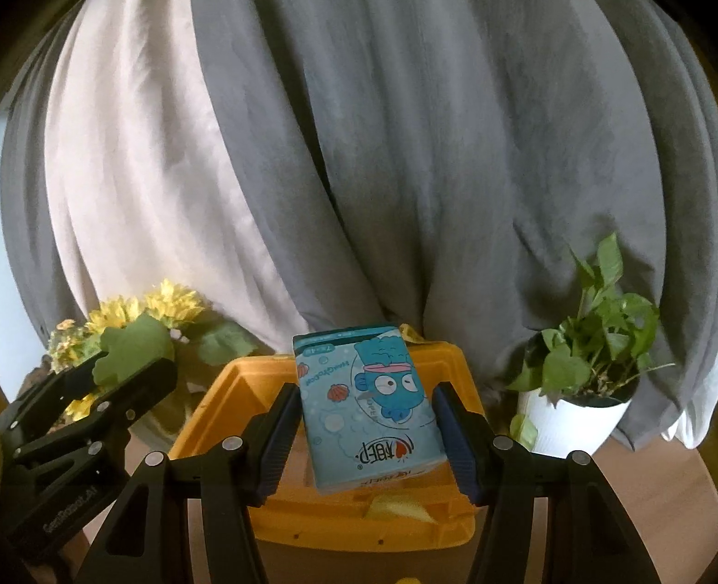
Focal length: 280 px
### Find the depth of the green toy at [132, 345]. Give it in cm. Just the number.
11.6

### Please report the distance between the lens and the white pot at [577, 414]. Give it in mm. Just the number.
173

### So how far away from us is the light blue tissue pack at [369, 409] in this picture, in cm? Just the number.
10.1

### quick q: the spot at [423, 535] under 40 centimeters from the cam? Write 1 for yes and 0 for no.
1

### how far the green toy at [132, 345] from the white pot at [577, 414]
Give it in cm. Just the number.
32.8

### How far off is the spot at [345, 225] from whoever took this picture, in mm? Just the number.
309

